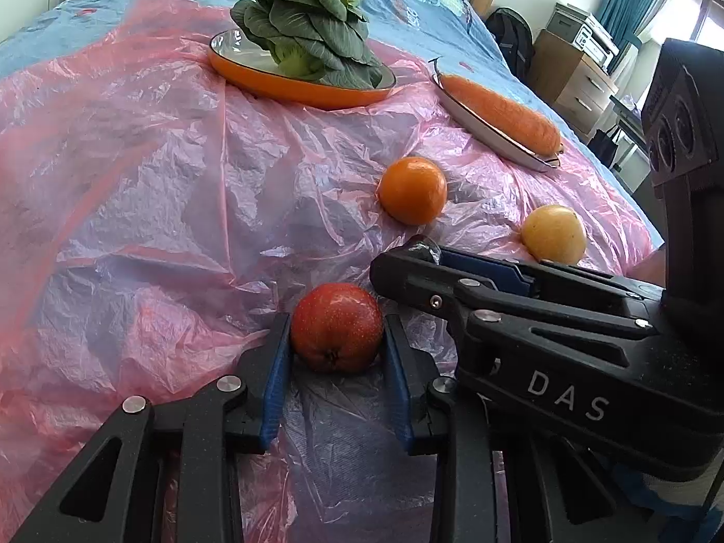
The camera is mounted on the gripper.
1. To centre the black backpack at [510, 30] in the photo, should the black backpack at [510, 30] be slid right or left, as seen from the camera?
Left.
2. Hooking the black backpack at [510, 30] and towing it rightward across the picture would take it which way, away from the centre or toward the centre?
Away from the centre.
